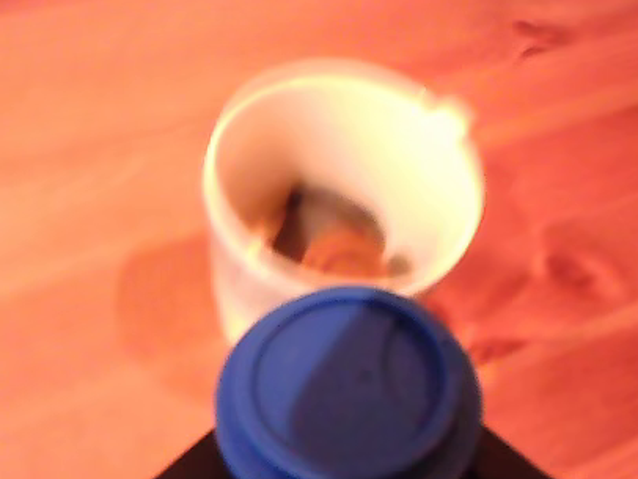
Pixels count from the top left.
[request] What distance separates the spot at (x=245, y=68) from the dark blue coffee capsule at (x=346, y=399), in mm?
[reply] 267 mm
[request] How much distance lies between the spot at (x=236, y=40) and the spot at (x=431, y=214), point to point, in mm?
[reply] 161 mm
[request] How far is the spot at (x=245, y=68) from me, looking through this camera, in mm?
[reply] 337 mm
